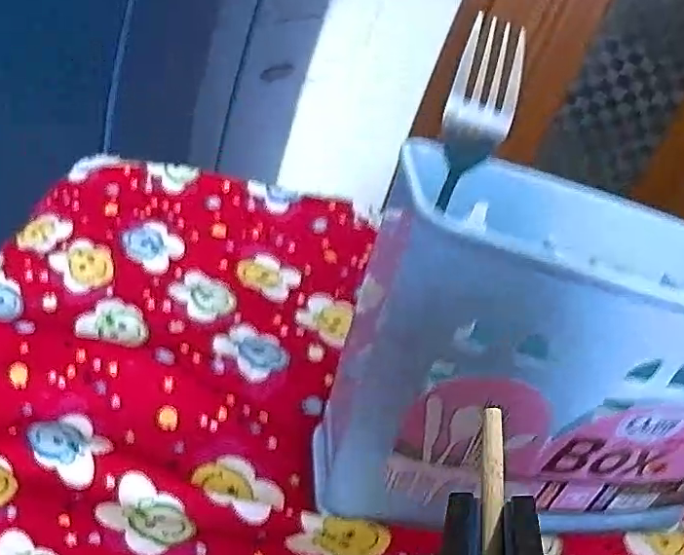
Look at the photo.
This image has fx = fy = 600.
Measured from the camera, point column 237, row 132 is 1.184 m away.
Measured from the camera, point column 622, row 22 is 1.156 m away.
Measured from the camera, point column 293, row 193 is 0.413 m away.
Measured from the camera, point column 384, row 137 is 1.461 m away.
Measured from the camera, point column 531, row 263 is 0.157 m away.
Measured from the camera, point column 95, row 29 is 0.610 m away.
